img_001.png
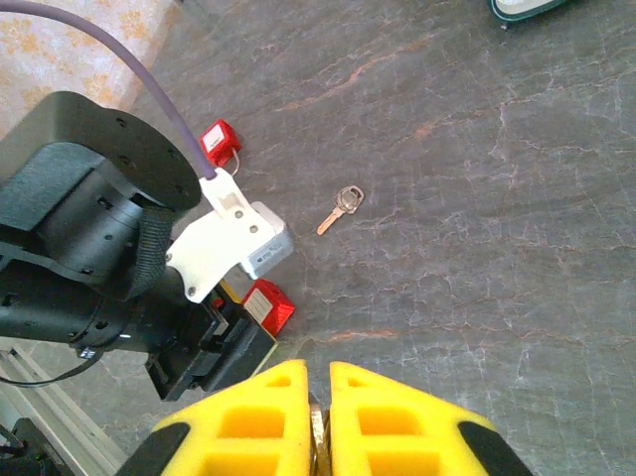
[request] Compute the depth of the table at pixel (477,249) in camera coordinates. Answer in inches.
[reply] 10.4
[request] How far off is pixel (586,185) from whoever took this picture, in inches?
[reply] 9.6
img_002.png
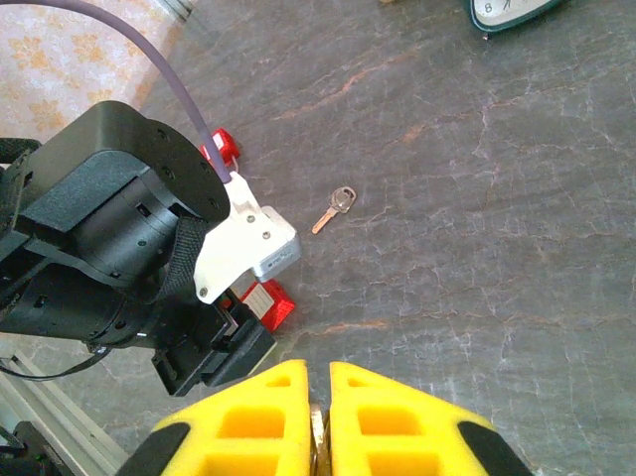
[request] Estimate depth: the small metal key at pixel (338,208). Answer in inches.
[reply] 13.8
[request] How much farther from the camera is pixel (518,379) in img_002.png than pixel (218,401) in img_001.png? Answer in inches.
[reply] 6.2
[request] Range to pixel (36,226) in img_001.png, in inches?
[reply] 6.3
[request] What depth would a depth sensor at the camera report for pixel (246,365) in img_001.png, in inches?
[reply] 10.8
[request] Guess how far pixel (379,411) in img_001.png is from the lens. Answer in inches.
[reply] 2.8
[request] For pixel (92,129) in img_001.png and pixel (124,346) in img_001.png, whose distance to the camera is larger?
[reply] pixel (124,346) in img_001.png
